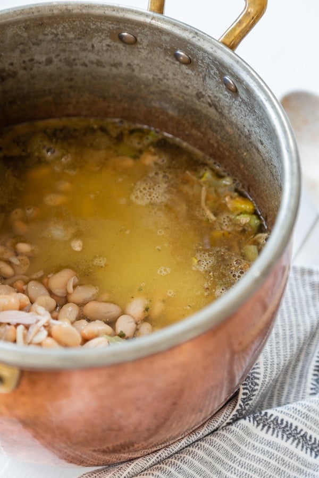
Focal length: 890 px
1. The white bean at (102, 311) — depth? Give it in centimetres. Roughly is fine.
Approximately 39 cm.
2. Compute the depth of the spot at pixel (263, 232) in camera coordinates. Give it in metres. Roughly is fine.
0.43 m.
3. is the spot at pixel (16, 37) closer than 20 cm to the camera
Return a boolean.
False
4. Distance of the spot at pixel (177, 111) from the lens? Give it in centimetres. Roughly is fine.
It's roughly 45 cm from the lens.
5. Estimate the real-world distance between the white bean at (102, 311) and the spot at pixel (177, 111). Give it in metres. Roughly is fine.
Around 0.12 m.
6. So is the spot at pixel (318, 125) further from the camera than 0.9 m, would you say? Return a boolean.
False
